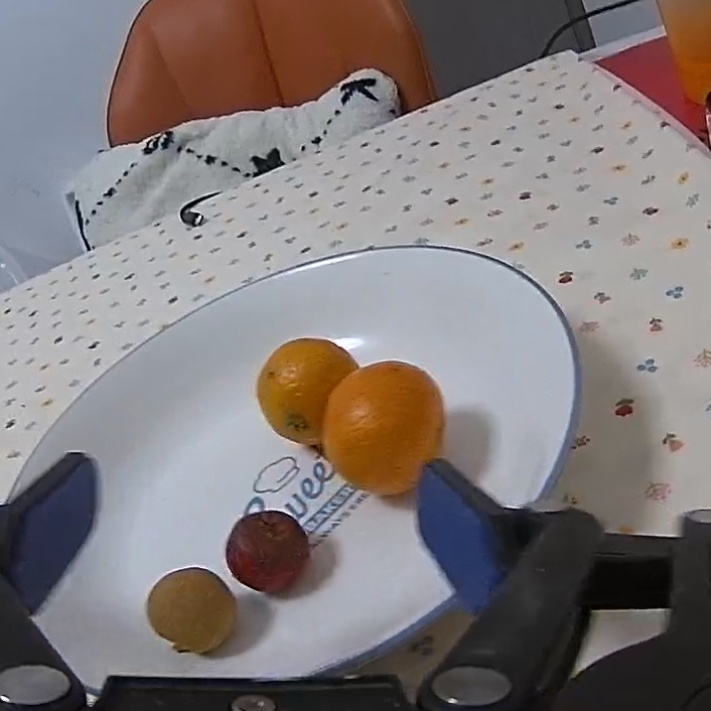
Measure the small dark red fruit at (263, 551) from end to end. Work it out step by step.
True size ≈ 2.4 cm
Opposite edges: (226, 551), (309, 551)
Size in pixels = 309 − 226 = 83 px
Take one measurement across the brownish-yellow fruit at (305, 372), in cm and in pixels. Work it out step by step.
True size ≈ 3.6 cm
Opposite edges: (277, 432), (323, 338)
Size in pixels = √((323 − 277)² + (432 − 338)²) = 105 px
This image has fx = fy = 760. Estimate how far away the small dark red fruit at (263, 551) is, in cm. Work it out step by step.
Distance = focal length × true size / size in pixels = 760 × 2.4 / 83 = 22.0 cm
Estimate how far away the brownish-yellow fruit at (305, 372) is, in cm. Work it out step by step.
Distance = focal length × true size / size in pixels = 760 × 3.6 / 105 = 26.1 cm
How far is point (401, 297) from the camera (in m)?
0.287
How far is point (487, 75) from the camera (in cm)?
169.5
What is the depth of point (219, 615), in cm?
19.9
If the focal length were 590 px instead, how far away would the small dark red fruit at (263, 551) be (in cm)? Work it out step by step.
Distance = focal length × true size / size in pixels = 590 × 2.4 / 83 = 17.1 cm
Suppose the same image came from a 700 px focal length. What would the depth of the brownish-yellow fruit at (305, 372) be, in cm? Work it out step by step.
Distance = focal length × true size / size in pixels = 700 × 3.6 / 105 = 24.0 cm
